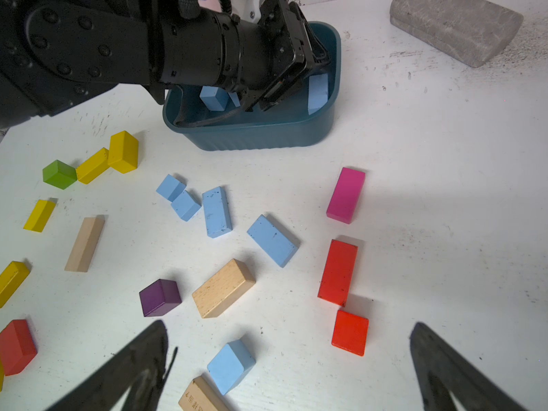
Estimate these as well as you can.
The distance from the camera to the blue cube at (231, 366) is 22.8 centimeters.
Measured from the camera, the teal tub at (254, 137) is 30.9 centimeters away.
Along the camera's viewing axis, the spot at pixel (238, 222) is 31.3 centimeters out.
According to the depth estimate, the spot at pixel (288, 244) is 26.7 centimeters from the camera.
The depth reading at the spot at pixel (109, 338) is 30.8 centimeters.
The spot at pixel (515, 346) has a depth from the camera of 19.0 centimeters.
